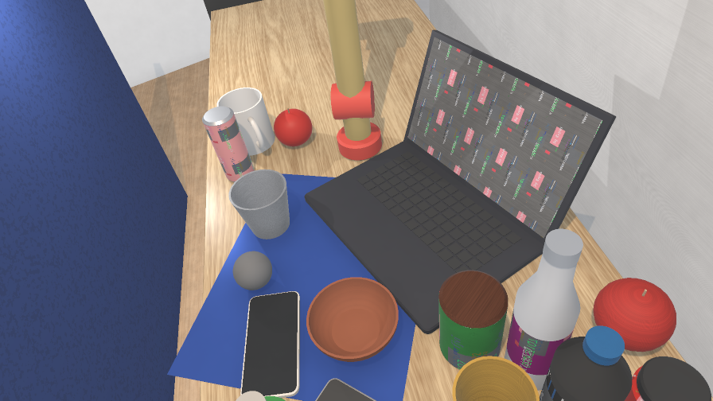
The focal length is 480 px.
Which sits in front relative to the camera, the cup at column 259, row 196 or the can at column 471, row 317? From the camera's viewpoint, the closer of the cup at column 259, row 196 and the can at column 471, row 317 is the can.
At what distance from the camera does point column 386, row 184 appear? Measured from the camera, point column 386, row 184 is 80.6 cm away.
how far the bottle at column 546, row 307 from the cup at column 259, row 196 The bottle at column 546, row 307 and the cup at column 259, row 196 are 49.0 cm apart.
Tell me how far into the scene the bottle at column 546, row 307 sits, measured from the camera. The distance between the lens and the bottle at column 546, row 307 is 44.9 cm.
